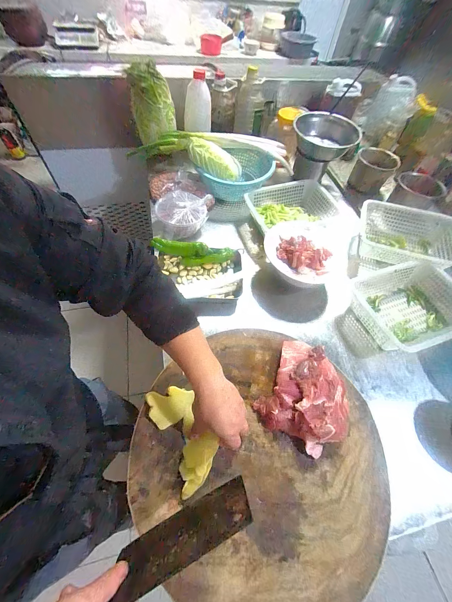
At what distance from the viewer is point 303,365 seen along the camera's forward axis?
1.591 feet

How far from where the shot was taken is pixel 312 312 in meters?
0.677

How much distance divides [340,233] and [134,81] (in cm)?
88.9

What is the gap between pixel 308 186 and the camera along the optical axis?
88.0cm

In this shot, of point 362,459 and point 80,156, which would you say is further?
point 80,156

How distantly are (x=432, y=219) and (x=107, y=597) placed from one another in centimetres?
117.5

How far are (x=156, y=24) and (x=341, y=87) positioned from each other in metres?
1.793

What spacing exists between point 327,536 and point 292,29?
2832 mm

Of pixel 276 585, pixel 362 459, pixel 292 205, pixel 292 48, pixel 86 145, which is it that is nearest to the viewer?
pixel 276 585

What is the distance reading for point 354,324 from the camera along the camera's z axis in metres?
0.675

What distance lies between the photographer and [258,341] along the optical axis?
54.5cm

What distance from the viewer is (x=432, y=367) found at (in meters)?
0.610

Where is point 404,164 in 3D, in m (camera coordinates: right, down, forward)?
(0.753, -0.576, 0.991)

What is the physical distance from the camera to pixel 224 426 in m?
0.365

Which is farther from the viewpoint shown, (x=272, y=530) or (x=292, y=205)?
(x=292, y=205)

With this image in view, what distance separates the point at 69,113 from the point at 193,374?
124.0 cm

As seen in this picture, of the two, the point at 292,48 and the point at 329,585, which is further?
the point at 292,48

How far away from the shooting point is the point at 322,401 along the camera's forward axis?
1.415ft

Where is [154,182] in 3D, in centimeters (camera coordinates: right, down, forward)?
(-27.2, -45.2, 90.0)

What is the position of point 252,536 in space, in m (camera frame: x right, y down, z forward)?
(0.041, 0.368, 0.366)

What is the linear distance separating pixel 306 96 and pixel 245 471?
1.447 metres

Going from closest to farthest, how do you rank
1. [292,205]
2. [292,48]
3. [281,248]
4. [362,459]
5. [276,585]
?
[276,585] < [362,459] < [281,248] < [292,205] < [292,48]

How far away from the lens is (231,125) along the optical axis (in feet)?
3.620
